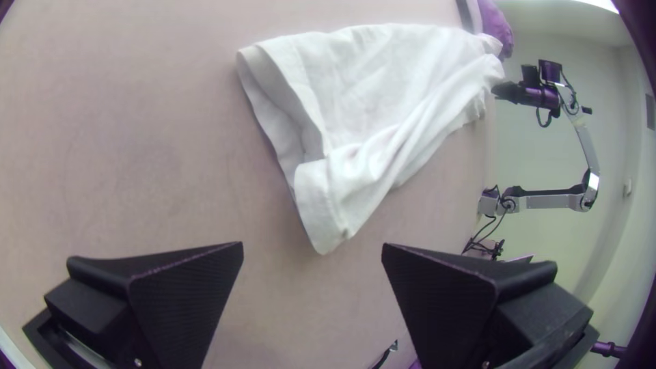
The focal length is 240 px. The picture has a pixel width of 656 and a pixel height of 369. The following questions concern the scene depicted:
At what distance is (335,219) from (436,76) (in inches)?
9.35

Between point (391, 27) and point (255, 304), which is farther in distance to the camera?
point (391, 27)

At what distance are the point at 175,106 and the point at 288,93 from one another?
0.07 metres

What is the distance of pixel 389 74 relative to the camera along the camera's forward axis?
0.641ft

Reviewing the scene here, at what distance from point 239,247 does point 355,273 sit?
0.17 m

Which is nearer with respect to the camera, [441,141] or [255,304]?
[255,304]

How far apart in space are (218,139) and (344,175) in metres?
0.08

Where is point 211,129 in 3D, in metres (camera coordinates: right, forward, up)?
(-0.059, 0.127, 0.035)

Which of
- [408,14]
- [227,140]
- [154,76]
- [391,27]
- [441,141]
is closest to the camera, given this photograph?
[154,76]

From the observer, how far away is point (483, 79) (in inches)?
13.28

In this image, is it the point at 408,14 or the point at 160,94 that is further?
the point at 408,14

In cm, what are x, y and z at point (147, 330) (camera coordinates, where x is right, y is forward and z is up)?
(-4.2, 4.1, -3.6)

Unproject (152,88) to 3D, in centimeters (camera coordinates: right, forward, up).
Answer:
(-8.8, 10.0, 5.6)

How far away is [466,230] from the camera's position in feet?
1.70

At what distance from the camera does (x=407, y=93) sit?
0.21 m

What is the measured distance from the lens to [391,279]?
9.6cm

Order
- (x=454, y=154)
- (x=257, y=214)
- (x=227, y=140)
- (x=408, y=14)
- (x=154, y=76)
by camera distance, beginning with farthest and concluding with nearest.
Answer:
1. (x=454, y=154)
2. (x=408, y=14)
3. (x=257, y=214)
4. (x=227, y=140)
5. (x=154, y=76)

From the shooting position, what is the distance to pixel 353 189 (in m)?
0.13

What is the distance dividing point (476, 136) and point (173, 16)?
1.987 ft

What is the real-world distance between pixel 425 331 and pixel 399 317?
1.136 feet

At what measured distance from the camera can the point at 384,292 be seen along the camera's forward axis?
28.6cm

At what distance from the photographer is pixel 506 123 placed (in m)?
1.24

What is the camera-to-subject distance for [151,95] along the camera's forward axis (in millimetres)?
101
